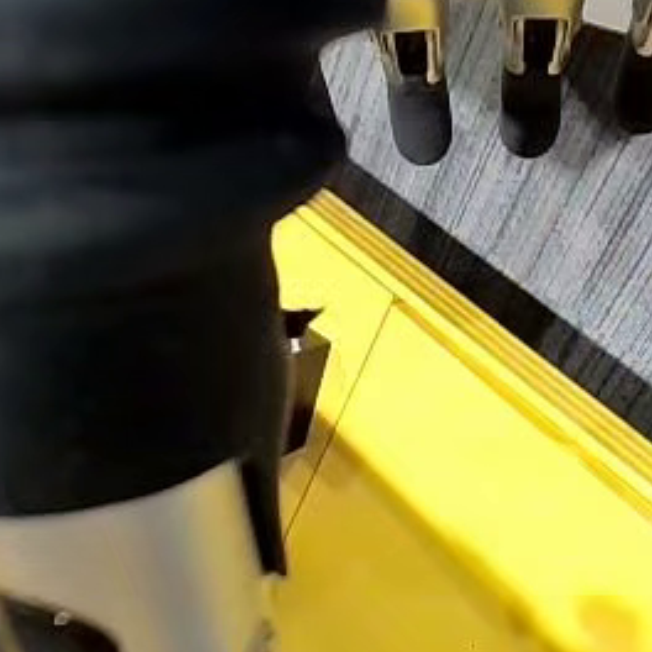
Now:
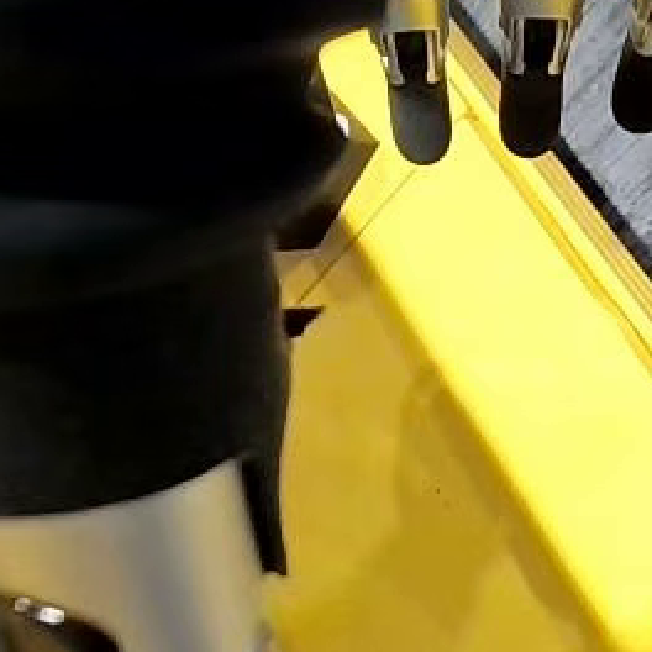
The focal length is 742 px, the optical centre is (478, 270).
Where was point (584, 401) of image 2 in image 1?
[570, 531]
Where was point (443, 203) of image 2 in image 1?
[398, 379]
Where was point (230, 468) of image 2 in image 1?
on the gripper
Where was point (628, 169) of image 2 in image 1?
[567, 284]
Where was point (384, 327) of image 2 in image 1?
[379, 505]
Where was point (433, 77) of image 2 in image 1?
on the gripper
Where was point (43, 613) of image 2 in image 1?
on the gripper
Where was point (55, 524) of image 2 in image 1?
on the gripper
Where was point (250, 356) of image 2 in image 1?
on the gripper
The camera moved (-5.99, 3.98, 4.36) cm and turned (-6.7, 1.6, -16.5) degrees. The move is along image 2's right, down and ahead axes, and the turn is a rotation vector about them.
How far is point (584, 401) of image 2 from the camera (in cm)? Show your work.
Match in image 1: (570, 531)
Lens distortion: small
Without the rotation = (570, 531) rotated by (6.7, -1.6, 16.5) degrees = (484, 449)
Shift in x = 484 − 584 = -100 px
Pixels from centre = 484 − 478 = 6 px
Depth = (focal length × move right − pixels from centre × move ahead) / shift = (742 × (-5.99) − 6 × 4.36) / (-100) = (-4444.58 − 26.16) / (-100) = -4470.74 / (-100) = 44.7 cm
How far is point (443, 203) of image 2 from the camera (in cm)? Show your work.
Match in image 1: (398, 379)
Lens distortion: small
Without the rotation = (398, 379) rotated by (6.7, -1.6, 16.5) degrees = (363, 263)
Shift in x = 363 − 443 = -80 px
Pixels from centre = 363 − 478 = -115 px
Depth = (focal length × move right − pixels from centre × move ahead) / shift = (742 × (-5.99) − (-115) × 4.36) / (-80) = (-4444.58 − (-501.4)) / (-80) = -3943.18 / (-80) = 49.3 cm
